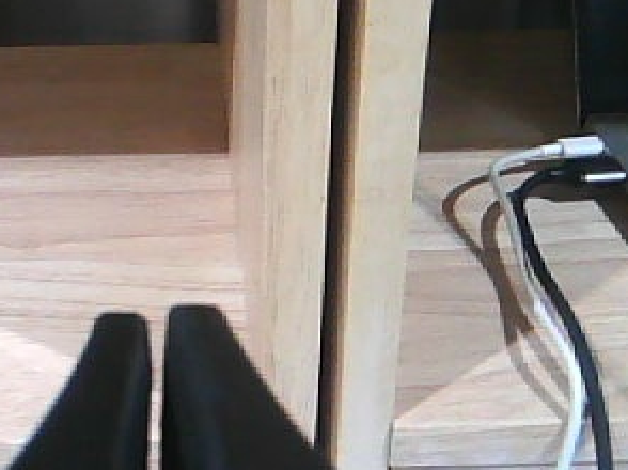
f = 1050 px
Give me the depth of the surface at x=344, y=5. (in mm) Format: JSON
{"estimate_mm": 273}

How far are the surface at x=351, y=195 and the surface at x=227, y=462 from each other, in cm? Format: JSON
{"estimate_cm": 21.2}

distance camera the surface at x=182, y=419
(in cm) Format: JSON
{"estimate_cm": 9.6}

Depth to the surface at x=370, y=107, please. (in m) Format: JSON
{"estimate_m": 0.281}

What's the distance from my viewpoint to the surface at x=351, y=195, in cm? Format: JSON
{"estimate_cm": 29.6}

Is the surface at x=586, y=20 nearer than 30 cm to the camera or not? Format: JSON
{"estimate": false}

